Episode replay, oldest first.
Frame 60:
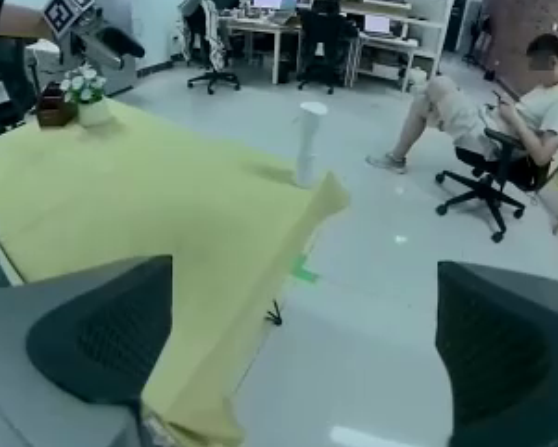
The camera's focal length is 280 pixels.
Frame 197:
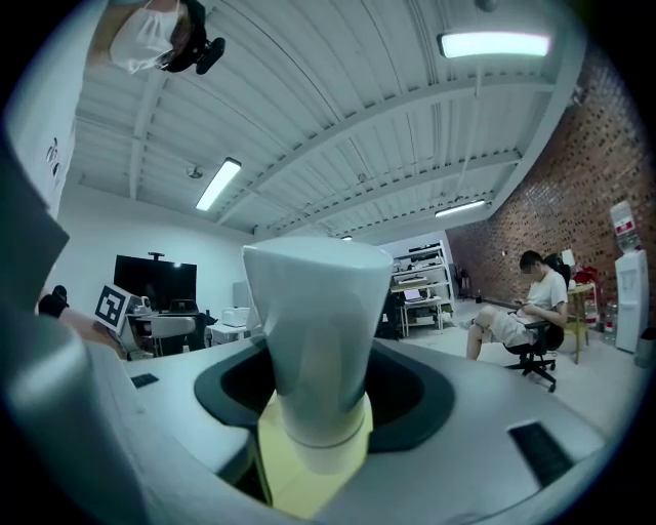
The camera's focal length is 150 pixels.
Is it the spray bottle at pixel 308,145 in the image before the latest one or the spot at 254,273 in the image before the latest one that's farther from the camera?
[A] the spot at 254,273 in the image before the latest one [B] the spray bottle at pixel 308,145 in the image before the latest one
[B]

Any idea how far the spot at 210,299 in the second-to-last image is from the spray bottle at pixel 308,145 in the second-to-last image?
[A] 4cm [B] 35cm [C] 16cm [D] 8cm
[B]

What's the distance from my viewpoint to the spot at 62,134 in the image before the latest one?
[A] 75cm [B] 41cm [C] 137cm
[A]

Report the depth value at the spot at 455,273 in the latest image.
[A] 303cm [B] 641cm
[B]

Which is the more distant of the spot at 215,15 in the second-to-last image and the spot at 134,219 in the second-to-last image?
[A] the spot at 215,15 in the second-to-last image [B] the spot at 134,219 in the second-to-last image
[A]

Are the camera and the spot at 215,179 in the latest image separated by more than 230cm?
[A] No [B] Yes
[A]

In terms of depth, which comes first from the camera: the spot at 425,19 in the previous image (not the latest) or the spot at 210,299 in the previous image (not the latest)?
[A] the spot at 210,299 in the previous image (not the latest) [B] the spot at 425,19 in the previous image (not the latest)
[A]

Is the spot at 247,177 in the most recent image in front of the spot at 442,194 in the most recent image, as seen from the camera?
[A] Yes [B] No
[A]

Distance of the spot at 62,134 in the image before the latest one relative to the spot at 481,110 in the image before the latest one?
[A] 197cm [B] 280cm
[A]

